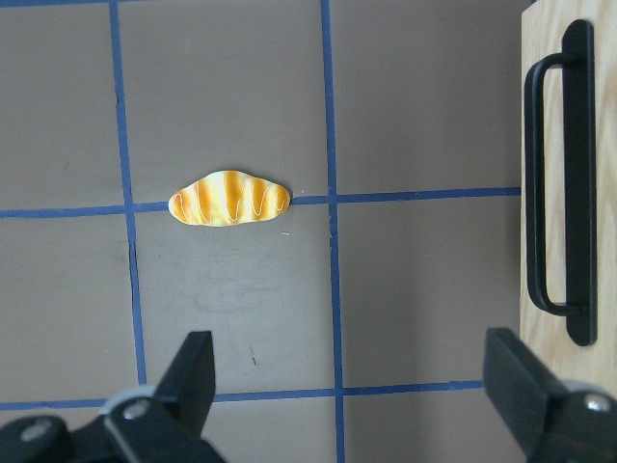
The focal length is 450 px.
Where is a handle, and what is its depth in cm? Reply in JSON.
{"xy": [575, 58], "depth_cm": 30.7}
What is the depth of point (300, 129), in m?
0.52
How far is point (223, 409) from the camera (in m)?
0.56
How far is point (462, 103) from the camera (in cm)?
52.2
